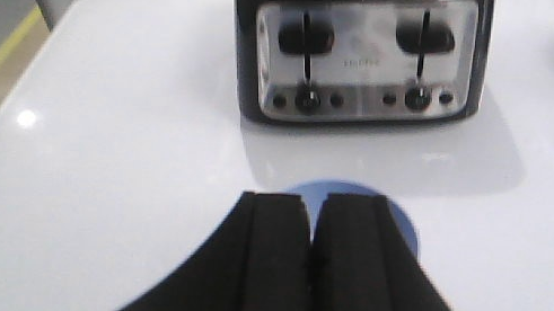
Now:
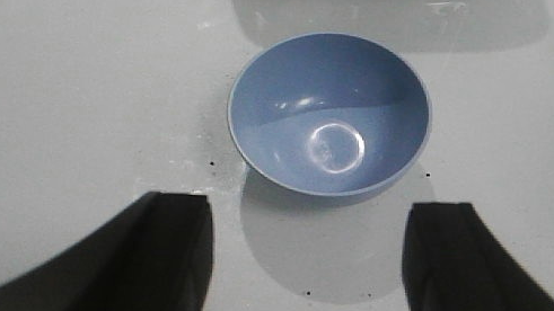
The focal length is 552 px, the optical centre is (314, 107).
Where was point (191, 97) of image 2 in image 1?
hidden
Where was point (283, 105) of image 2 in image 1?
hidden
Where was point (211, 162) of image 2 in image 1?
hidden
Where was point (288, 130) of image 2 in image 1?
hidden
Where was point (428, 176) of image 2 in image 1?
hidden
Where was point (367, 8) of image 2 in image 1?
[364, 161]
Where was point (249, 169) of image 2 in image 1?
hidden
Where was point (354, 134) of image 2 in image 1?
hidden
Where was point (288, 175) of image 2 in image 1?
hidden
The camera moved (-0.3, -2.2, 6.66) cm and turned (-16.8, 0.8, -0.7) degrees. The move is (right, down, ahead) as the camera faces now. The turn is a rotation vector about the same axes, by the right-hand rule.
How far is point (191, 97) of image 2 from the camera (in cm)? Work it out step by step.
Same point in image 1: hidden, so can't triangulate
Estimated depth ≈ 44.2 cm
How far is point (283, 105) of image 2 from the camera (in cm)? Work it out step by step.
Same point in image 1: hidden, so can't triangulate
Estimated depth ≈ 42.4 cm
